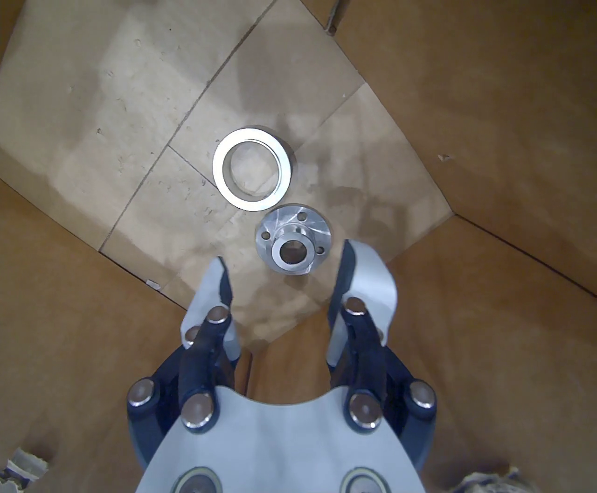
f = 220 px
Question: What's the depth to point (166, 373)? No need to be exact. Write numbers in words.
Answer: seven centimetres

Question: Depth estimate for point (405, 416), please. No need to be exact. Write numbers in words.
Answer: six centimetres

Question: In three-dimensional space, how far apart are point (139, 423) and point (354, 428)? No need to be exact. Write numbers in words.
Answer: six centimetres

Question: Checking: how far is point (139, 423) from my camera right now? No need to be exact. Write numbers in words.
Answer: six centimetres

Question: Where along the depth axis is point (354, 428), counting from the camera? No need to be exact. Write numbers in words.
Answer: six centimetres

